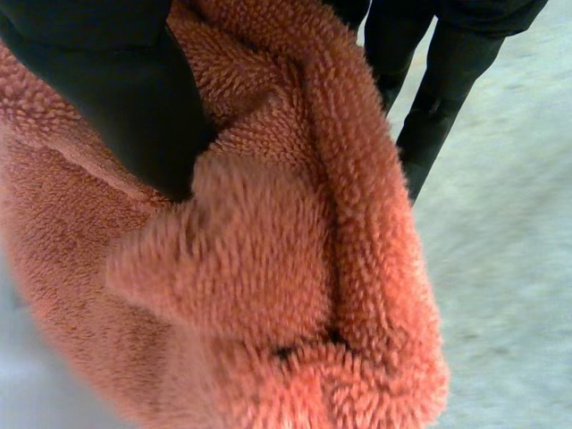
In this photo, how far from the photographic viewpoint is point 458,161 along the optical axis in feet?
1.903

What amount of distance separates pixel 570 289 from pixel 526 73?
0.348 metres

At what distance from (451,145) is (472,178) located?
2.75 inches

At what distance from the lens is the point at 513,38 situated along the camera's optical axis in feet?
1.967

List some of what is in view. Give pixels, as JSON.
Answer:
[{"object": "orange fleece cloth", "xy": [267, 267]}]

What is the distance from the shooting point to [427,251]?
55.9 cm

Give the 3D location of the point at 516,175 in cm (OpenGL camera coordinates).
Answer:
(35.5, 5.5, -53.2)

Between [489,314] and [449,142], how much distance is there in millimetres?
282

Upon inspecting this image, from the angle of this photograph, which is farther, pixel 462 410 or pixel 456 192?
pixel 456 192

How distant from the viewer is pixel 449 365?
49.4cm

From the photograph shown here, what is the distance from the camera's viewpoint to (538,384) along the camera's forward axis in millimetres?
443

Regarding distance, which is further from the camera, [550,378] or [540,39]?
[540,39]

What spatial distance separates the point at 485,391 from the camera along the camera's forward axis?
18.33 inches

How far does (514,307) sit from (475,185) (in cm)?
18.9

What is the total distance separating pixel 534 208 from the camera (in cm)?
50.6

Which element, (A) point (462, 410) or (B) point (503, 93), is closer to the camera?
(A) point (462, 410)

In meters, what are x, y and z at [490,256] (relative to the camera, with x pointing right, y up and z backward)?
(0.305, -0.065, -0.514)

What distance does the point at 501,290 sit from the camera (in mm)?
494
